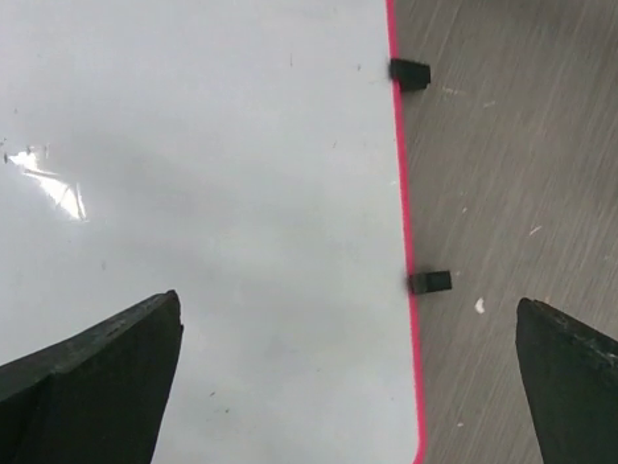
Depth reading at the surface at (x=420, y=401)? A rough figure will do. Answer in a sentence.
The distance between the camera and the surface at (x=420, y=401) comes out to 37 cm.
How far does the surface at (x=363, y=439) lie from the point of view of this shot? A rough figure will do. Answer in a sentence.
From the lens, the surface at (x=363, y=439) is about 34 cm away.
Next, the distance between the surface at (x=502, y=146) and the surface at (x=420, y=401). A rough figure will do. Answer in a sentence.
The distance of the surface at (x=502, y=146) from the surface at (x=420, y=401) is about 19 cm.
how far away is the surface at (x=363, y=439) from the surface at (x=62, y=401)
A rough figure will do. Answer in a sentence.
A straight line from the surface at (x=62, y=401) to the surface at (x=363, y=439) would be 27 cm long.
